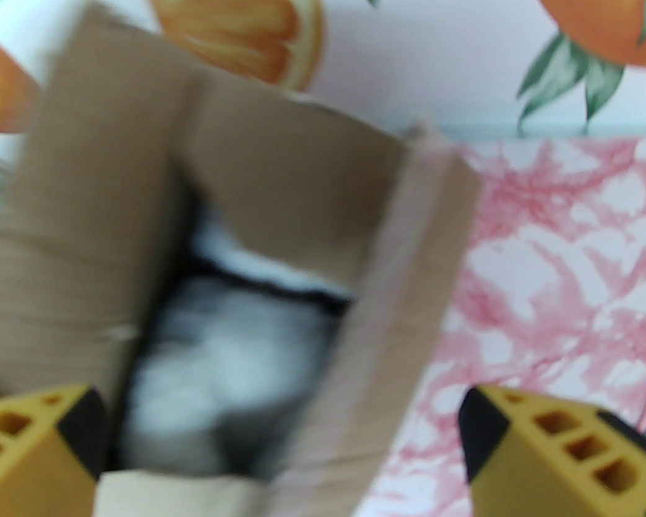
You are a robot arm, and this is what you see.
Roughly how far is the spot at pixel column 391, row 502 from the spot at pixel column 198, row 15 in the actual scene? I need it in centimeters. 43.0 cm
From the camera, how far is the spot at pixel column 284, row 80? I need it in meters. 0.336 m
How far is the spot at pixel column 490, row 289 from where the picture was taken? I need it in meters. 0.330 m
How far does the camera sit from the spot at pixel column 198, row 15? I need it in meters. 0.254 m
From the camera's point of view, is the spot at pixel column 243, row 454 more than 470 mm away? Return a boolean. false
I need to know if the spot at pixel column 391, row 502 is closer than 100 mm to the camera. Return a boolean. false
